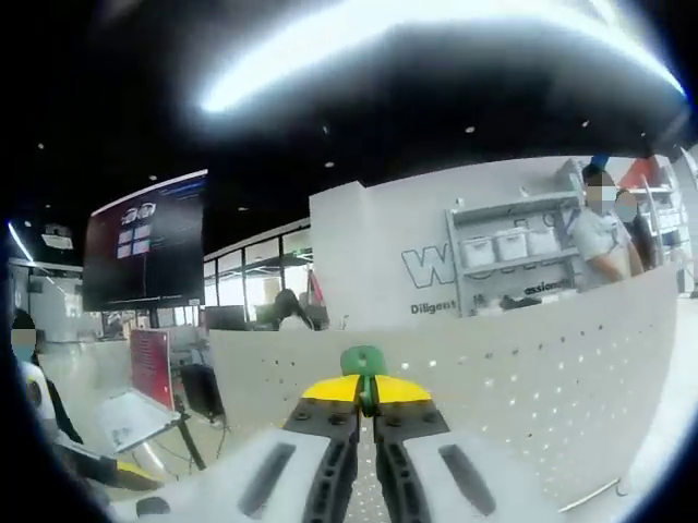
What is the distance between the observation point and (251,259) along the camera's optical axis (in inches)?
170.96

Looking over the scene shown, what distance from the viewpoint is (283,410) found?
243mm

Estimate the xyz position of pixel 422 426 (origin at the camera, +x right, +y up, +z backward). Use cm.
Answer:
(1.9, -5.2, -6.1)

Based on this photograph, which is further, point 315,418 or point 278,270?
point 278,270

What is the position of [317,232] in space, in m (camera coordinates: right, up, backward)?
(-0.592, 0.461, -2.960)

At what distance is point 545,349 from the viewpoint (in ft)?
0.493

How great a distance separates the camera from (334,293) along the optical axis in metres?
2.789

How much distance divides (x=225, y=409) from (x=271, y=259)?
13.625ft

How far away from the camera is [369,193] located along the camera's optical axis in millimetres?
2967

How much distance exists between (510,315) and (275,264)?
430.6 centimetres

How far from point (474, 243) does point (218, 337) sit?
2034 mm

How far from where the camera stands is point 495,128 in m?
1.907

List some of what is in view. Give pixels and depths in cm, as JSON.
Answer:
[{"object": "pegboard", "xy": [524, 369], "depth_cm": 15.6}]

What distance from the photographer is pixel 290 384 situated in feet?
0.788

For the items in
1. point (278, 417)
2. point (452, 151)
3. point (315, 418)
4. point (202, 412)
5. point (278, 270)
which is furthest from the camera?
point (278, 270)

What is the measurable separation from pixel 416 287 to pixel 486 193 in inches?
56.93

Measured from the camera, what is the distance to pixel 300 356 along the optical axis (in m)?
0.237

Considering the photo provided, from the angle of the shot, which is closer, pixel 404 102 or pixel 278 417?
pixel 278 417
